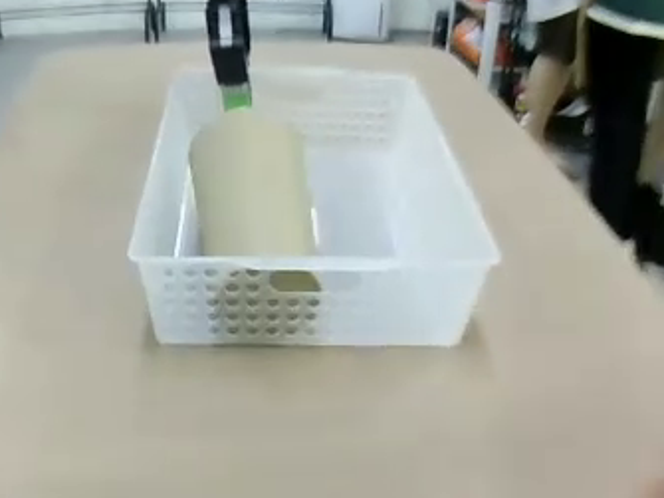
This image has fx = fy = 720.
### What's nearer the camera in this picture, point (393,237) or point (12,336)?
point (12,336)

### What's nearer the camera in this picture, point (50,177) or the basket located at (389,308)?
basket located at (389,308)

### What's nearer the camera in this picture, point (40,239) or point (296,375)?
point (296,375)

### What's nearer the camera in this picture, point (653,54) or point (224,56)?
point (224,56)

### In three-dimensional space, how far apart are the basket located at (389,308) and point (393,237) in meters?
0.147

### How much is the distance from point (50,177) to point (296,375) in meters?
0.335

